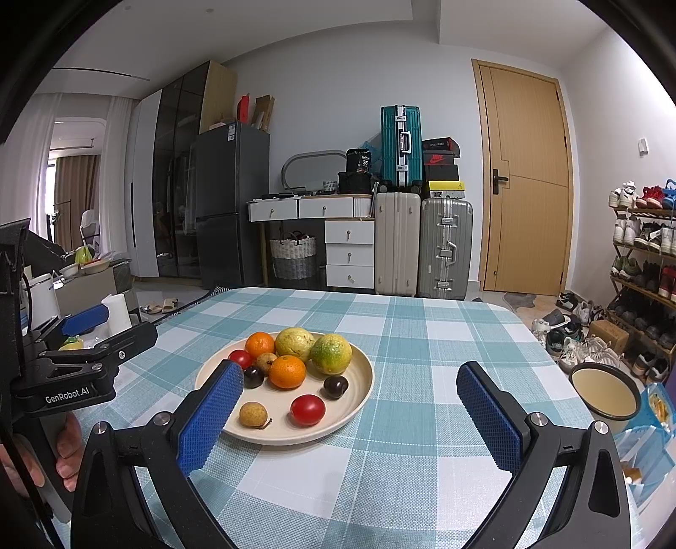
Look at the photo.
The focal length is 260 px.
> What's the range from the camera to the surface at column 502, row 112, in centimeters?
175.4cm
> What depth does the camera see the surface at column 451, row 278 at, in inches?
76.6in
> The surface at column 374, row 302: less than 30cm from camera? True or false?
False
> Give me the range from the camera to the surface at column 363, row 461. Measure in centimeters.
18.9cm
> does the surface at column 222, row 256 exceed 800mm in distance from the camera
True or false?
True
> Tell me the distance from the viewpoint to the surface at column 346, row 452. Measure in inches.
7.9in
